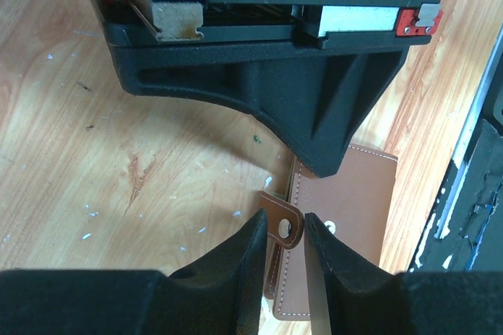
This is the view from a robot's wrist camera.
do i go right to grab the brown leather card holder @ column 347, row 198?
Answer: Yep
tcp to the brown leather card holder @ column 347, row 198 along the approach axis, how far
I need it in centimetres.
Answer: 2.8 cm
